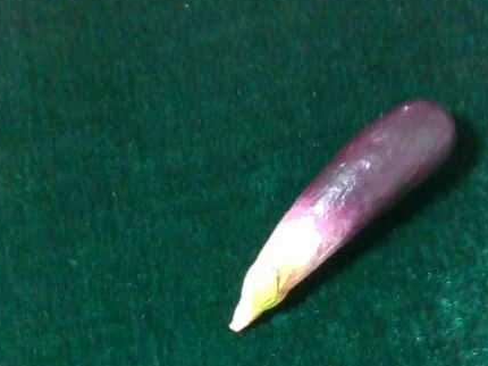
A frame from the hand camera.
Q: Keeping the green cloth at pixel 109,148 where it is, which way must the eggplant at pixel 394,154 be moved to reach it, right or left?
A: left
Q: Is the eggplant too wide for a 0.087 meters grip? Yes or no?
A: no
